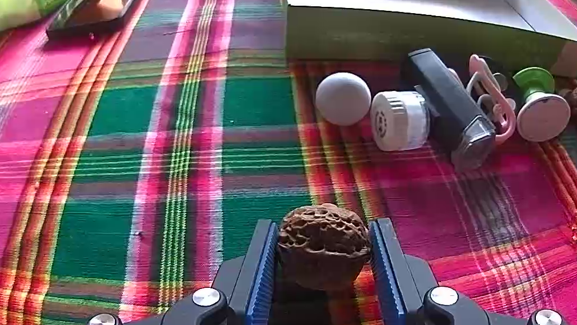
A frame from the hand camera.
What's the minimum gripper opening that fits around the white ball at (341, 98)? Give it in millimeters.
Best guess: 27 mm.
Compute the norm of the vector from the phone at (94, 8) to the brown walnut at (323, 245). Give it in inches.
I get 10.9 in.
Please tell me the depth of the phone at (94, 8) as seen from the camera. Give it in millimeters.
Maybe 239 mm.
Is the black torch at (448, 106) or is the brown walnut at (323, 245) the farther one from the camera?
The black torch lies farther out.
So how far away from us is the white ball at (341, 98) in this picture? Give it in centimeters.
It's about 16.2 cm away.
